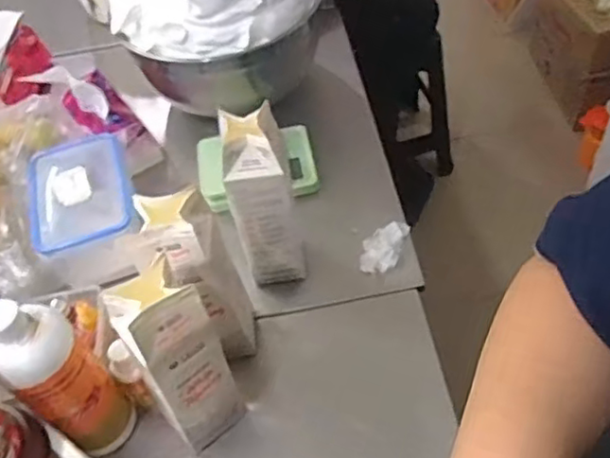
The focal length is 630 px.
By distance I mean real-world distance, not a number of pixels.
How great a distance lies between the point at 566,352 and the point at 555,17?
1745 mm

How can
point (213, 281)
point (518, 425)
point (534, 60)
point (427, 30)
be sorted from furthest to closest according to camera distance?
point (534, 60) → point (427, 30) → point (213, 281) → point (518, 425)

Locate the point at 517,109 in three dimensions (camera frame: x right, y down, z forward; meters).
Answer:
(0.668, -0.376, 1.969)

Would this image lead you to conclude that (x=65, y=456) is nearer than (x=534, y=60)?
Yes

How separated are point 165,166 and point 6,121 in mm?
244

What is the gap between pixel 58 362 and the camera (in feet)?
1.946

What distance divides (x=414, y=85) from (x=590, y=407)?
1.605 meters

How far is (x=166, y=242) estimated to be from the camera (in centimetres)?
62.4

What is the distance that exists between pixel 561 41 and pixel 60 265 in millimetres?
1594

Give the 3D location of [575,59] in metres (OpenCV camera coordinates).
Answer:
(0.789, -0.495, 1.823)

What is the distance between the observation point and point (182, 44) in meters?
0.899

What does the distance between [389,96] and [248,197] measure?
123.1 cm

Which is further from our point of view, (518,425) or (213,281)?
(213,281)

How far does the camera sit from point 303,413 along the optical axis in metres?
0.747

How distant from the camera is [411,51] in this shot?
168.1cm

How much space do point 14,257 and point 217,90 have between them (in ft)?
1.289

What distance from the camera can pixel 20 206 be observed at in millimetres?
847

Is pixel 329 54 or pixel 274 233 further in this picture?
pixel 329 54

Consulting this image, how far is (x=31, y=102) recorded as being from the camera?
960 mm

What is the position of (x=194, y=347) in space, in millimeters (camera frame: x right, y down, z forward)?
(-104, 111, 601)

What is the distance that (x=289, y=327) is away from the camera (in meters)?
0.826

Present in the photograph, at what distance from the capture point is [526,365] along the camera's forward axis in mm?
345

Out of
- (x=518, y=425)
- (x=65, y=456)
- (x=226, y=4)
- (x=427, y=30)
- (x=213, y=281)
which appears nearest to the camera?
(x=518, y=425)
